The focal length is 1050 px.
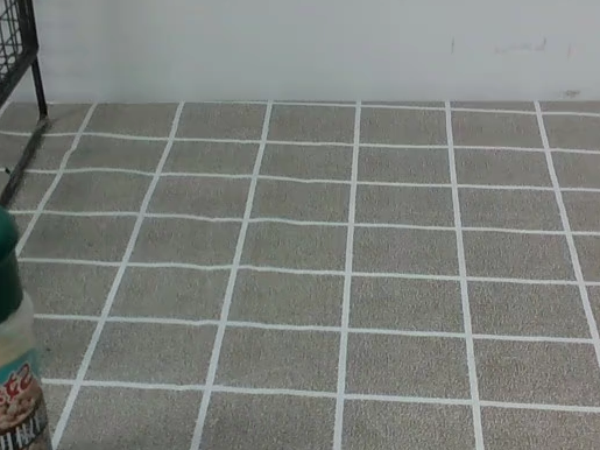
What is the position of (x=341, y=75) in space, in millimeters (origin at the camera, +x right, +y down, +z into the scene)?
(24, -84, 605)

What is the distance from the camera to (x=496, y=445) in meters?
0.357

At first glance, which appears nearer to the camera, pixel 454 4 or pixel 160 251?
pixel 160 251

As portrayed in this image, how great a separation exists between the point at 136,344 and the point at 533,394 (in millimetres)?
152

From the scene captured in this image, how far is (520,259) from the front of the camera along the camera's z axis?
46.0cm

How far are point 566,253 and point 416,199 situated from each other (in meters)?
0.080

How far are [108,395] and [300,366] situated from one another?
0.072 meters

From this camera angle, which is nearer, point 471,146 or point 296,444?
point 296,444

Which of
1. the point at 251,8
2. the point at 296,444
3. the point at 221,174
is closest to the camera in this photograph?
the point at 296,444

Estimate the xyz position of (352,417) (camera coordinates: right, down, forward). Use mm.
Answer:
(19, 69, 372)

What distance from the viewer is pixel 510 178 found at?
0.524 meters

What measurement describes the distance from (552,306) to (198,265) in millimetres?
151

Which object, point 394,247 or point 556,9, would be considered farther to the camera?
point 556,9

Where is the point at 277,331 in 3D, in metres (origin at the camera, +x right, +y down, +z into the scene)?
(-0.009, 0.042, 0.417)

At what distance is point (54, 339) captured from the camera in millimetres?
413

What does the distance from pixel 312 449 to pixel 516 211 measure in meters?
0.188

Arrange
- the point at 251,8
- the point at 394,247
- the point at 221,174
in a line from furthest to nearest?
the point at 251,8 > the point at 221,174 > the point at 394,247

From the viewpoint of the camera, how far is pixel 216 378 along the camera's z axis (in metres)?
0.392

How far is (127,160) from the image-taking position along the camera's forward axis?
1.800ft

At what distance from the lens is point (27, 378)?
30.0 centimetres

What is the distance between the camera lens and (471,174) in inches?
20.86

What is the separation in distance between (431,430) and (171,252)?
15.9cm

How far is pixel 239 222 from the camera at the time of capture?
0.492 meters
